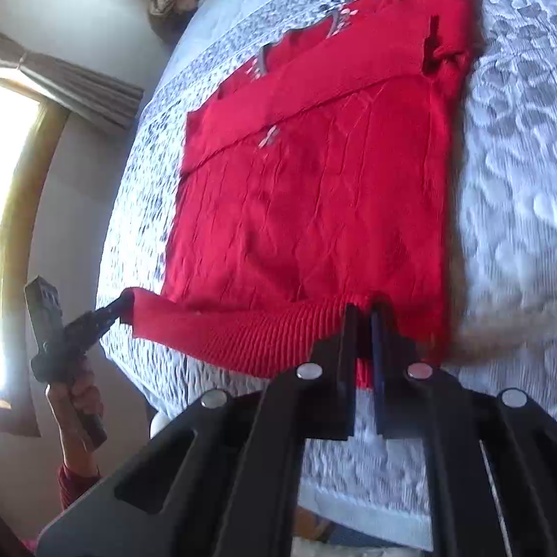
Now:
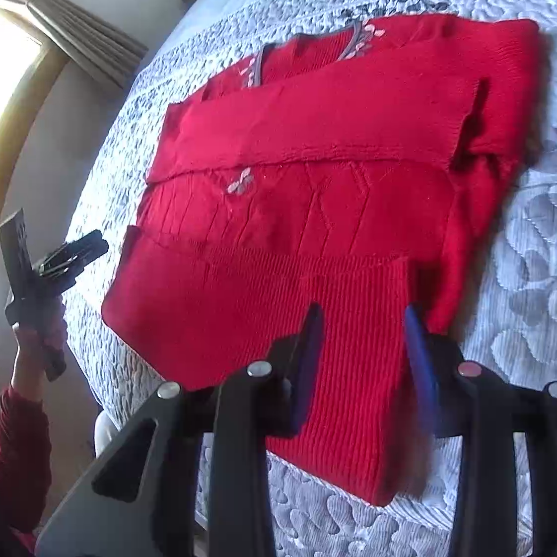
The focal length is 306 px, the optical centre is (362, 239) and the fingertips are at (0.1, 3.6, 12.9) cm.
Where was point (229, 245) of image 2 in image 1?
[268, 181]
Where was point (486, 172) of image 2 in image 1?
[448, 66]
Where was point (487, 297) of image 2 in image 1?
[470, 134]
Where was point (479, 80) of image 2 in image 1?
[431, 17]
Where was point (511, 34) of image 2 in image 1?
out of view
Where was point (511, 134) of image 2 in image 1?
[461, 37]
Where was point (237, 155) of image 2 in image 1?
[262, 120]
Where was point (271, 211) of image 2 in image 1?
[298, 147]
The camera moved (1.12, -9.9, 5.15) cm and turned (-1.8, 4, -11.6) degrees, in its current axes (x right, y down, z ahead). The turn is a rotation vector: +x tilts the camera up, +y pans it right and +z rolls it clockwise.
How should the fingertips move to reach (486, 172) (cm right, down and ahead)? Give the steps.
In image 1: (448, 66)
Lens distortion: too large to triangulate
Estimated depth ≈ 17.6 cm
Right of the camera ≈ 7.7 cm
Down from the camera ≈ -4.2 cm
From the fingertips = (right, down, depth) - fingertips = (7.7, -4.2, 17.6) - (0.1, 3.6, 12.9) = (7.6, -7.8, 4.7) cm
Is that point where the fingertips would close? no
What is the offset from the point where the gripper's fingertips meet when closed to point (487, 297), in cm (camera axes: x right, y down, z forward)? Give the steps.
In image 1: (470, 134)
Lens distortion: too large to triangulate
Estimated depth ≈ 15.5 cm
Right of the camera ≈ 6.8 cm
Down from the camera ≈ 3.2 cm
From the fingertips = (right, down, depth) - fingertips = (6.8, 3.2, 15.5) - (0.1, 3.6, 12.9) = (6.7, -0.4, 2.6) cm
Is that point where the fingertips would close? no
